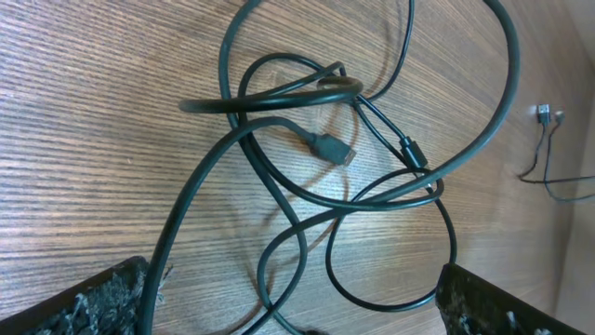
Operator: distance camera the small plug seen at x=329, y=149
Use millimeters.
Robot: approx. 191 millimeters
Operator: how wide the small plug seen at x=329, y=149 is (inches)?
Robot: approx. 0.6 inches
